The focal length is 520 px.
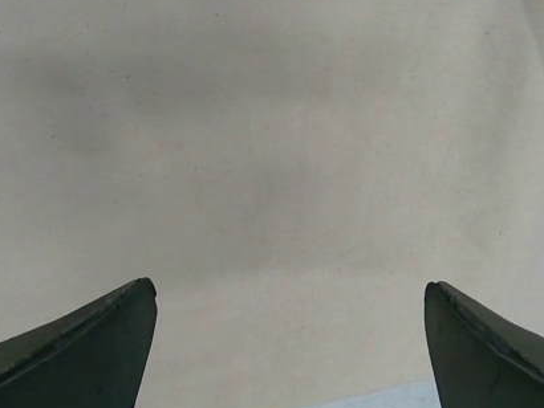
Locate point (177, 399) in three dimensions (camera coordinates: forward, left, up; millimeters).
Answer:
(266, 48, -101)

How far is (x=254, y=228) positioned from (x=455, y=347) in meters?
0.14

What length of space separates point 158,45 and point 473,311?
0.465 feet

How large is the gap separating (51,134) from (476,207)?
21.2cm

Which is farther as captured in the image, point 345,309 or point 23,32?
point 345,309

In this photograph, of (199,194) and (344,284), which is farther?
(344,284)

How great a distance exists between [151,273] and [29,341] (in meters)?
0.13

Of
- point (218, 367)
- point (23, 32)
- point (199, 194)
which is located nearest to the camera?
point (23, 32)

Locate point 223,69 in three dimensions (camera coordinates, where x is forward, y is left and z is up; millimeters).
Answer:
(203, 18, 51)

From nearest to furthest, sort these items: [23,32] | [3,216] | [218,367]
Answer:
[23,32] → [3,216] → [218,367]

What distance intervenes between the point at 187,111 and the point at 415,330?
0.633ft

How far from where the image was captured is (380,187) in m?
0.25

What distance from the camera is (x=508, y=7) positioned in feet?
0.76

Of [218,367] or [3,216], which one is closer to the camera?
[3,216]

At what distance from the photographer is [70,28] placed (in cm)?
18.1

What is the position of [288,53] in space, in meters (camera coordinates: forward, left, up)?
(0.208, -0.007, 0.059)

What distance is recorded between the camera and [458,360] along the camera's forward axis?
11.2 cm

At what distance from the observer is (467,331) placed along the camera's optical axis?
0.11 metres

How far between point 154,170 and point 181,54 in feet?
0.15

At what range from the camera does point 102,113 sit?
0.641ft

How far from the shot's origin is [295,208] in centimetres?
24.1

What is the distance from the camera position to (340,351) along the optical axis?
0.29 m

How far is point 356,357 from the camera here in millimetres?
299
